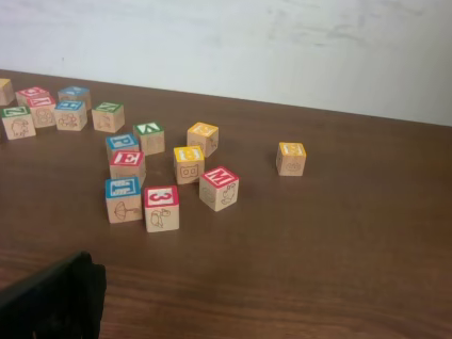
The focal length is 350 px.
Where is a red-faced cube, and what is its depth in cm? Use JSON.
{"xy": [160, 196], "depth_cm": 32.5}
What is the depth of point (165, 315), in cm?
25.7
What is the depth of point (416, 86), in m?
0.603
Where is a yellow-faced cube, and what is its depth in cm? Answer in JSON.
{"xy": [291, 159], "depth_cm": 42.2}
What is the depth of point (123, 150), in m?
0.381
